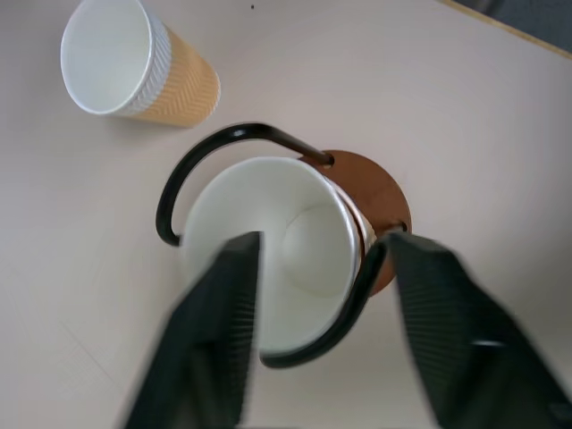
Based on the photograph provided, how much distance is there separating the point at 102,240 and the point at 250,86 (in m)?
0.19

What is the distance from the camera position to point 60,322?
1.117 feet

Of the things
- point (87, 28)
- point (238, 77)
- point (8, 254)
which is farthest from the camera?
point (8, 254)

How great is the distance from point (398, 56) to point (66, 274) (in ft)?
1.13

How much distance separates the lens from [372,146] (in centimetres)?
23.7

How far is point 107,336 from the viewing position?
12.59 inches

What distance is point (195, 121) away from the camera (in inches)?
10.73

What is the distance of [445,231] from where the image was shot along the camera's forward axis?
0.22m

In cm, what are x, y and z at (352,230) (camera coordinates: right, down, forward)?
(2.3, 0.5, 12.4)

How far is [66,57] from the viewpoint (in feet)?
0.69

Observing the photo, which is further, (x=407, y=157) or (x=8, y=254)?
(x=8, y=254)

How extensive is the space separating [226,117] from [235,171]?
0.443ft

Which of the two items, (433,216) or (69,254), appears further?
(69,254)

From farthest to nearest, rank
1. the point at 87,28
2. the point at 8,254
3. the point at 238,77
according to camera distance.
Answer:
the point at 8,254 > the point at 238,77 > the point at 87,28

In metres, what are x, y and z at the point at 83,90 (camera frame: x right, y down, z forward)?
(-0.126, -0.078, 0.216)

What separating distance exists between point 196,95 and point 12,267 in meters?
0.28

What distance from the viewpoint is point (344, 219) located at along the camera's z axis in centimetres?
12.7

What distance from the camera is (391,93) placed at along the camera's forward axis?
0.23 meters

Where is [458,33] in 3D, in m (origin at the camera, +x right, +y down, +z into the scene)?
(0.110, -0.117, 0.221)

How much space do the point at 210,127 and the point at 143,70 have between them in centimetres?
7.5

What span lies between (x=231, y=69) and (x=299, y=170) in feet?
0.55

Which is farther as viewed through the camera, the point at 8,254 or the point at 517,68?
the point at 8,254

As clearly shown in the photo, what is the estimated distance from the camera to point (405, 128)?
23.1cm
